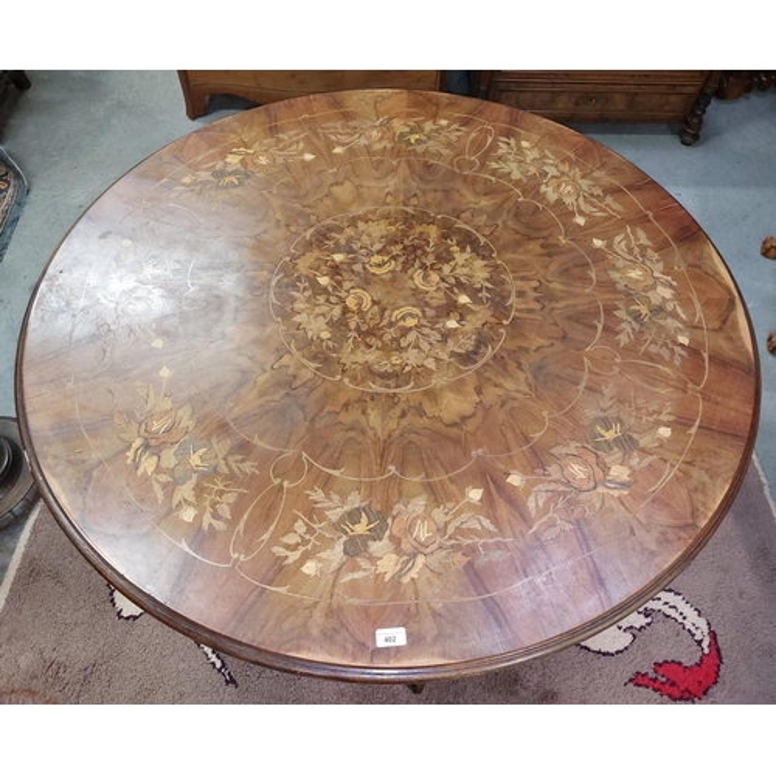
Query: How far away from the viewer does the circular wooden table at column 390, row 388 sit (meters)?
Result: Close to 1.619 meters.
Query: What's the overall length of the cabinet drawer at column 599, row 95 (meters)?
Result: 0.588 meters or so.
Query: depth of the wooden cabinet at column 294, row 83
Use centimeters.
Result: About 271.4 centimeters.
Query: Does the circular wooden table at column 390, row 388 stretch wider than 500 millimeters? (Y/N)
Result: Y
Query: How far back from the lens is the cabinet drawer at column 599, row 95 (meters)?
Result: Maybe 2.752 meters.
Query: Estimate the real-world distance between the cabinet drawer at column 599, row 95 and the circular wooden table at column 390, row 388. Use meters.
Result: It comes to 1.520 meters.
